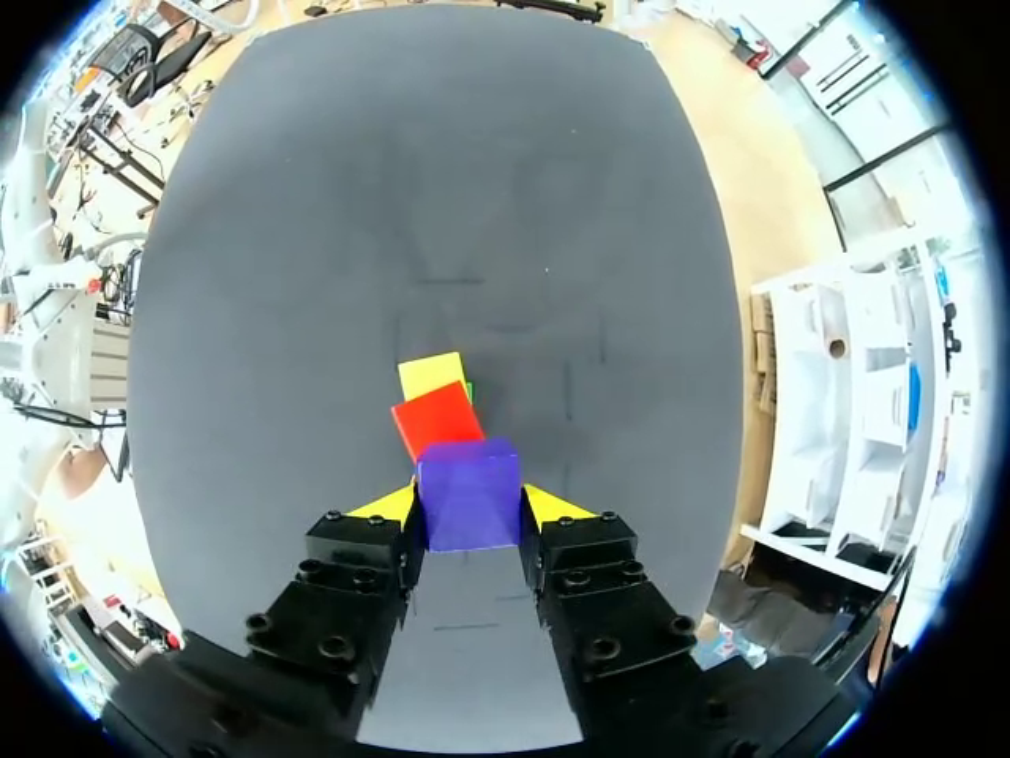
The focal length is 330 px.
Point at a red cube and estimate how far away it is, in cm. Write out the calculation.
Location: (436, 420)
Edge pixels: (402, 435), (472, 408)
Span in the image = sqrt((472 - 402)**2 + (435 - 408)**2) = 75 px
Actual span ~ 3.0 cm
Distance = focal length * actual span / span in the image = 330 * 3.0 / 75 = 13.2 cm
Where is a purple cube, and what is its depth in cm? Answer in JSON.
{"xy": [469, 493], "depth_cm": 9.5}
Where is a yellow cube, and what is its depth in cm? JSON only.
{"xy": [430, 375], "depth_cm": 15.9}
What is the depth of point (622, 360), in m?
0.264
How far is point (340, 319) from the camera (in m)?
0.241
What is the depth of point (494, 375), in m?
0.252
